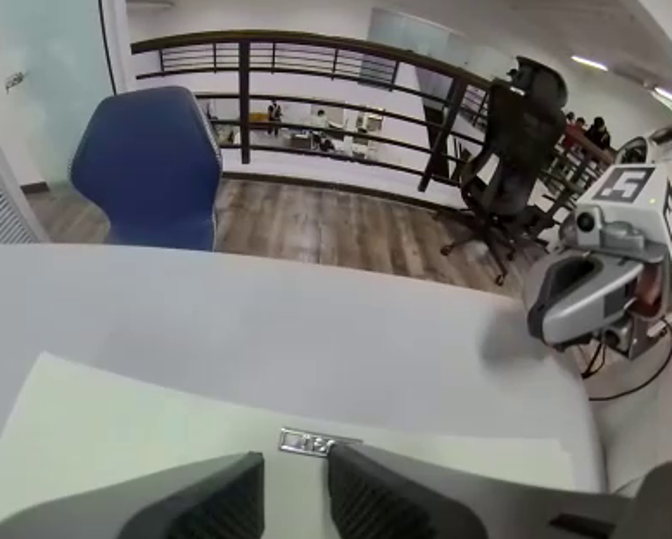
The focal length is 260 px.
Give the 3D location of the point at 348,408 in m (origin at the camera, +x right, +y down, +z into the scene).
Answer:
(0.010, 0.091, 0.157)

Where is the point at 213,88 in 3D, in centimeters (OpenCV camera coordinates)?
(-84.9, -141.3, 171.2)

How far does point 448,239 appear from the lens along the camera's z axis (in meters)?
1.969

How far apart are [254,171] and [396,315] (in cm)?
204.7

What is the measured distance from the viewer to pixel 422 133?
7.559 feet

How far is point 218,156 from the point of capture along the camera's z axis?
64.3 centimetres

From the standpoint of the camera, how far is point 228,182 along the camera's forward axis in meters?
1.902

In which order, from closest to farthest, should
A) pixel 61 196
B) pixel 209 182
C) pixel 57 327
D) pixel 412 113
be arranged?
pixel 57 327
pixel 209 182
pixel 61 196
pixel 412 113

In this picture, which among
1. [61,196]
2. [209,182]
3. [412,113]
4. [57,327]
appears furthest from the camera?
[412,113]

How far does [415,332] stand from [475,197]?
2.061m

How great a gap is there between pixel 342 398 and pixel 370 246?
1531 millimetres

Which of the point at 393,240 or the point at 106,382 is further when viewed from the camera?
the point at 393,240

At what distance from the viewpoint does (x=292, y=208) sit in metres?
1.791

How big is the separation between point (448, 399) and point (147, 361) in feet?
0.741

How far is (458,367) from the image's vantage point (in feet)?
0.665

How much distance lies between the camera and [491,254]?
198.7cm

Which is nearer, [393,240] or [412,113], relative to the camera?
[393,240]

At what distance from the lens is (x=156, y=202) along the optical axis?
0.655 meters

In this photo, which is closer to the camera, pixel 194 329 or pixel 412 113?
pixel 194 329

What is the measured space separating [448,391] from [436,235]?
192.6 cm

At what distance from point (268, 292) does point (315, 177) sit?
79.13 inches

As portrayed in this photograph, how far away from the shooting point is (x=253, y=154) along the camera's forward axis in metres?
2.081

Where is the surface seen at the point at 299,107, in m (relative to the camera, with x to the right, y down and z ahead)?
(-0.259, -1.364, 2.085)
